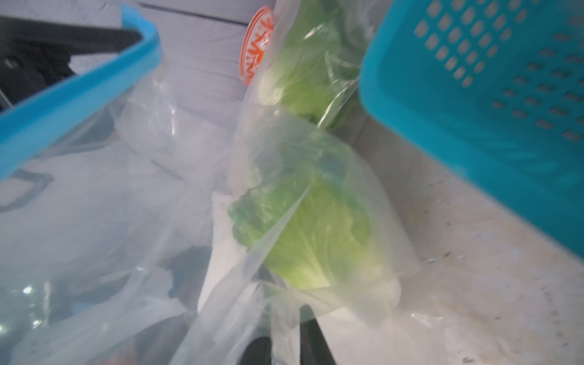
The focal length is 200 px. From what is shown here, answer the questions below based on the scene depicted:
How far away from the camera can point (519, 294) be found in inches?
5.80

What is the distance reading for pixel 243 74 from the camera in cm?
36.9

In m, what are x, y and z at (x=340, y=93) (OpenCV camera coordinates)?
(0.048, -0.084, 0.189)

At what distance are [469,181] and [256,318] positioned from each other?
0.370 ft

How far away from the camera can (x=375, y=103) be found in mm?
123

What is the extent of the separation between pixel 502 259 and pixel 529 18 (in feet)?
0.507

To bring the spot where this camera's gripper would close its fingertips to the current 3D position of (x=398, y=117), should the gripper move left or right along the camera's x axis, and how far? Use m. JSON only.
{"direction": "right", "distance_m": 0.061}

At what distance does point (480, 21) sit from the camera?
126 millimetres

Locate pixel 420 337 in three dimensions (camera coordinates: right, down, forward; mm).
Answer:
(126, 130, 194)

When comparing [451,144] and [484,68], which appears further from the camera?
[484,68]

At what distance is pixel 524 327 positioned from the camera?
0.476ft

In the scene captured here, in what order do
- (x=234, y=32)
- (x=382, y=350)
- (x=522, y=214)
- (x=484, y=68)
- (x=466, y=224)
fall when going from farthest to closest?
(x=234, y=32)
(x=382, y=350)
(x=466, y=224)
(x=484, y=68)
(x=522, y=214)

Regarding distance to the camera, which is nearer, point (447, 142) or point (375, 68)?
point (447, 142)

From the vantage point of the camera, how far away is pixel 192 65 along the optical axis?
0.446 m

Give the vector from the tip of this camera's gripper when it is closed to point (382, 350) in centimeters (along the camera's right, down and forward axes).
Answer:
(10.2, 11.1, 12.7)

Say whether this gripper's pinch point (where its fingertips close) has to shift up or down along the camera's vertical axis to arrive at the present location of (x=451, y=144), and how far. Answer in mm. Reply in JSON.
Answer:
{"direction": "up", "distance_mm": 72}

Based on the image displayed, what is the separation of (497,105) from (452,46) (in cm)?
6.6

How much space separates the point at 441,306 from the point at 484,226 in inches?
2.96

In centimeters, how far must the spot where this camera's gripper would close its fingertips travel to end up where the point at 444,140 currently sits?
10.6

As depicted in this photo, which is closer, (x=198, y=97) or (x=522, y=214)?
(x=522, y=214)

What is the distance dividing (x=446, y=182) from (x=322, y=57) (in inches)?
6.07

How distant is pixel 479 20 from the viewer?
126 mm

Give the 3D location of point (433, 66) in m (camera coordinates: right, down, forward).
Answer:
(0.096, -0.076, 0.134)

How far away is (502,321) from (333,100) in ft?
0.695

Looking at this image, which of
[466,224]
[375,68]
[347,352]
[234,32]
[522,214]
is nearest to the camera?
[522,214]

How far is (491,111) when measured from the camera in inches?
6.23

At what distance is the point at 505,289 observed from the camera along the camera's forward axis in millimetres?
152
